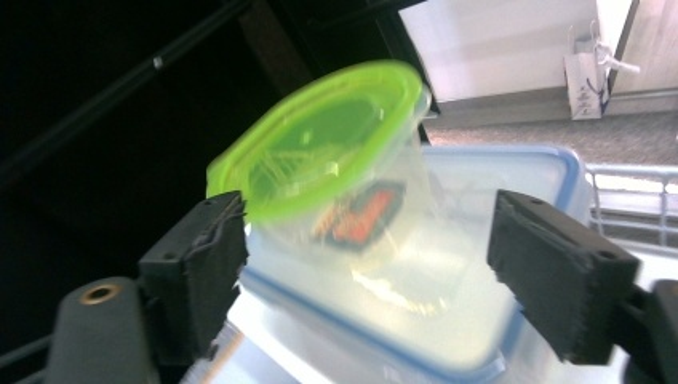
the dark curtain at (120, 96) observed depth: 1000 millimetres.
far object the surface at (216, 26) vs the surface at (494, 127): The surface at (494, 127).
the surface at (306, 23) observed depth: 1086 millimetres.
